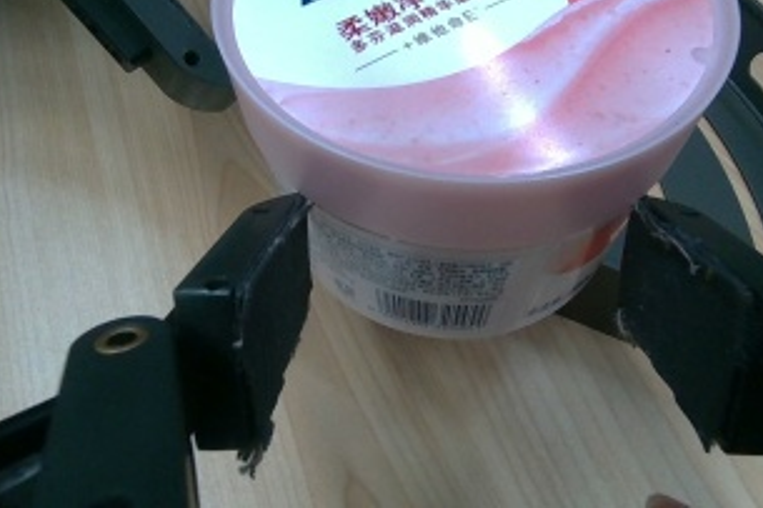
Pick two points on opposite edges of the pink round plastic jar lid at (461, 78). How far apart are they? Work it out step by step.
Real size ~ 6.9 cm
Opposite edges: (233, 78), (724, 78)
Size in pixels = 724 - 233 = 491 px
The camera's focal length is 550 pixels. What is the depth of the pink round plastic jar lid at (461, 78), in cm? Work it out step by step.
Depth = focal length * real size / size in pixels = 550 * 6.9 / 491 = 7.7 cm
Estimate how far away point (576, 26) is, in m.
0.081
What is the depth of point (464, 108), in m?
0.073
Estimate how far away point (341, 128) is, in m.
0.072
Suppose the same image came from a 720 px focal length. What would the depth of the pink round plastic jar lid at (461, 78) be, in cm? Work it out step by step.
Depth = focal length * real size / size in pixels = 720 * 6.9 / 491 = 10.1 cm
